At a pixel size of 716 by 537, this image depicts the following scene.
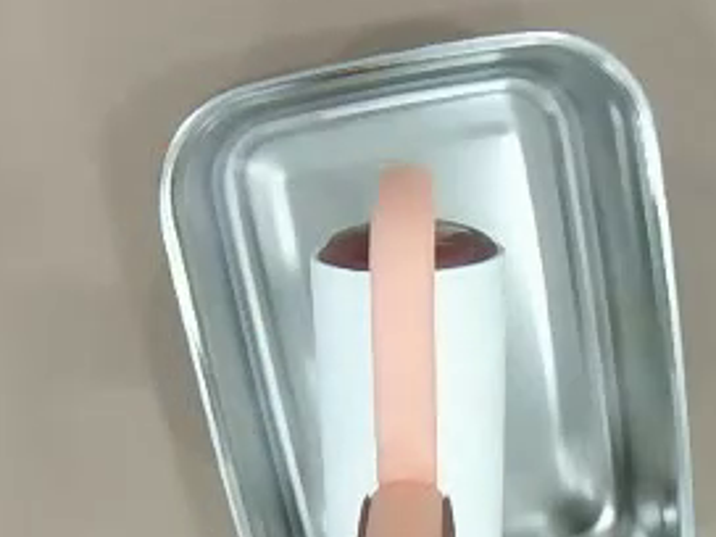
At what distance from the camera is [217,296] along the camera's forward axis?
26.4 centimetres

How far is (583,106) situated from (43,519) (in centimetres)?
22.2

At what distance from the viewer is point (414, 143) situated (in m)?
0.29

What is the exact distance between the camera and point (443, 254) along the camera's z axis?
0.663 feet

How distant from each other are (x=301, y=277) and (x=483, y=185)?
0.06 m

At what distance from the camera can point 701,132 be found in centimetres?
29.2

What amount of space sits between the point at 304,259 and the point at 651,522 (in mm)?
137

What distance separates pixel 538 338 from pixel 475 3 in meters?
0.11

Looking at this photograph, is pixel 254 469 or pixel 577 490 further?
pixel 577 490

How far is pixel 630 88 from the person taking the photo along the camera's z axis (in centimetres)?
23.1

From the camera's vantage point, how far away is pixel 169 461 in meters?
0.31

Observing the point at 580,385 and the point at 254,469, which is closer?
the point at 254,469

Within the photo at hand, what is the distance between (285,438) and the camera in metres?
0.30

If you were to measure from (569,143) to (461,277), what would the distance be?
10.8cm

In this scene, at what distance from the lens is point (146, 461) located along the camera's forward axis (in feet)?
1.01

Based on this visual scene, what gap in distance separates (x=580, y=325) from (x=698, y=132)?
0.241 ft

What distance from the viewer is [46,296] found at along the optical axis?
0.30 metres

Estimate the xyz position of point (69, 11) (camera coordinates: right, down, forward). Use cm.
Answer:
(-8.8, -8.1, 28.1)

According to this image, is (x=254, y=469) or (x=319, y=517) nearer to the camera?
(x=254, y=469)

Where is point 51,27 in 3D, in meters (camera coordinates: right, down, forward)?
(-0.095, -0.076, 0.282)

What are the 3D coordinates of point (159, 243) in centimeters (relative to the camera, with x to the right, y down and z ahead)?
(-6.2, -0.8, 29.5)
